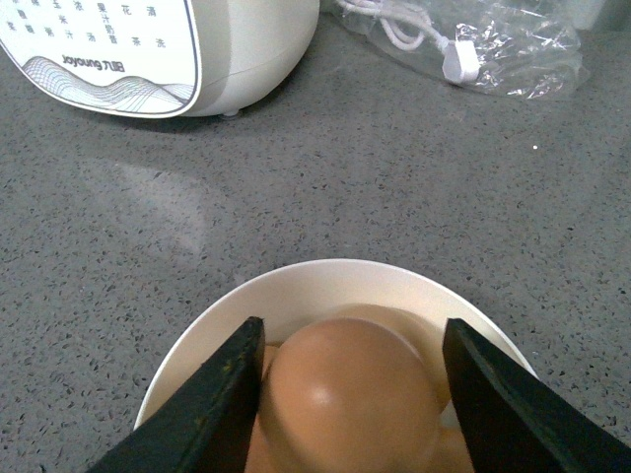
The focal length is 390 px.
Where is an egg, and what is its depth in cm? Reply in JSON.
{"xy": [349, 406], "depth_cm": 7.9}
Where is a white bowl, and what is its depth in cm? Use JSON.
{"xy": [299, 295], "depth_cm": 14.2}
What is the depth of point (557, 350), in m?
0.169
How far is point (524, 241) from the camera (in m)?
0.211
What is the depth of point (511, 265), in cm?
20.0
